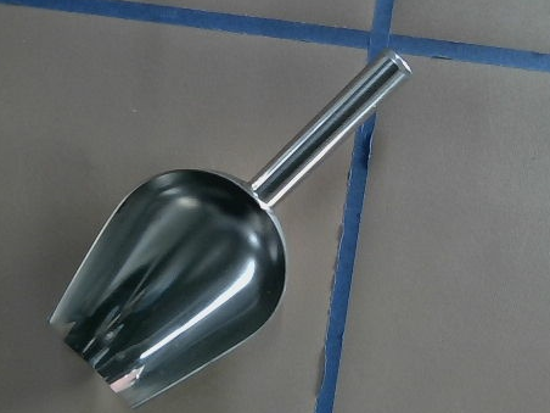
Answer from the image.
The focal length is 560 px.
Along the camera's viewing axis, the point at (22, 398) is 336 mm out.
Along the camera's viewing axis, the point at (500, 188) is 324 mm out.
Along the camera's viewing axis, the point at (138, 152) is 330 mm out.
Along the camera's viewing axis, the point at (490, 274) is 326 mm out.
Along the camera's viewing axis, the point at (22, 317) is 335 mm out.
